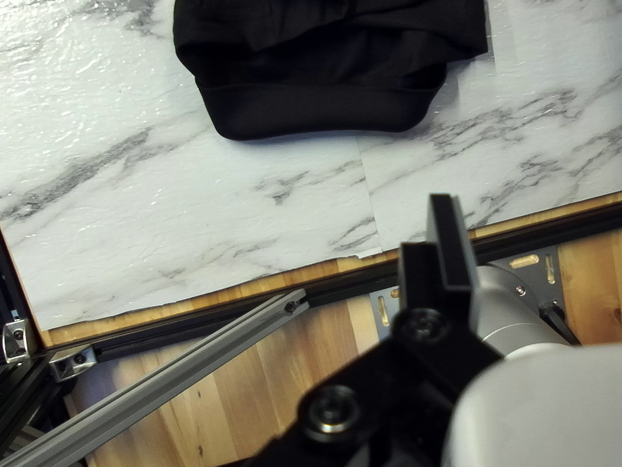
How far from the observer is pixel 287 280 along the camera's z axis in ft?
1.827

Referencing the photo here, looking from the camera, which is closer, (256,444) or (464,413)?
(464,413)

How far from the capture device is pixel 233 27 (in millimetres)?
477

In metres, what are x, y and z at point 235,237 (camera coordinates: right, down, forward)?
(-0.065, 0.003, 0.542)

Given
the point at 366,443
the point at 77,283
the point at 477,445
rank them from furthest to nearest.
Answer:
1. the point at 77,283
2. the point at 366,443
3. the point at 477,445

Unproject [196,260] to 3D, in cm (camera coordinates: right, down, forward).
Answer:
(-9.9, 2.4, 54.6)

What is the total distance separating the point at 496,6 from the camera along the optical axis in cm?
50.4

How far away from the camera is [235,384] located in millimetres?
584

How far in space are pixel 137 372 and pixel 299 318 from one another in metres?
0.152

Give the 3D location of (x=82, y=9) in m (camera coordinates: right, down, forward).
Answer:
(-0.179, -0.178, 0.492)

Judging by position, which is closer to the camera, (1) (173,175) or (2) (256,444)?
(1) (173,175)

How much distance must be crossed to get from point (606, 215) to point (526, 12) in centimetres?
20.4

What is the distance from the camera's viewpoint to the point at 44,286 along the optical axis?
54.4 centimetres

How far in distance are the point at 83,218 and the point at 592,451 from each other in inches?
20.42

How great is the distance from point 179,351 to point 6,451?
0.156 metres

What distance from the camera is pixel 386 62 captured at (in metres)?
0.493

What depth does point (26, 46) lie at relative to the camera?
0.496 meters

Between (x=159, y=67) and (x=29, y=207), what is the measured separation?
0.159m

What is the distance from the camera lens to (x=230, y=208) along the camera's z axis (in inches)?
21.11

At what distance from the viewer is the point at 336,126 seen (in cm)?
49.7

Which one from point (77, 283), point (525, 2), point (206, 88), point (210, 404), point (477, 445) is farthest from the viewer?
point (210, 404)

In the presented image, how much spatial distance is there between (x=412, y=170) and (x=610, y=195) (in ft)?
0.648

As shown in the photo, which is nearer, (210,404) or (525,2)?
(525,2)
